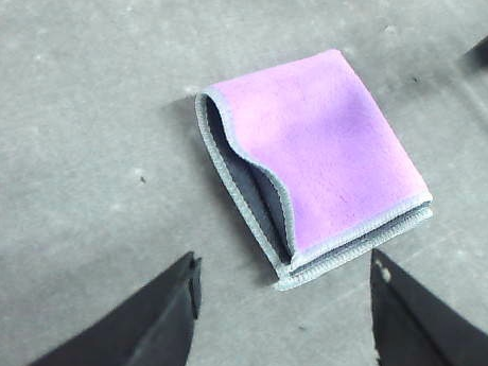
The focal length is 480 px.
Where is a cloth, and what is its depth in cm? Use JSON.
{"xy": [319, 177], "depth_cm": 30.4}
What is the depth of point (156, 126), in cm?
29.9
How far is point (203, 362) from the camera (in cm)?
24.7
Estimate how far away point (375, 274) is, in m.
0.121
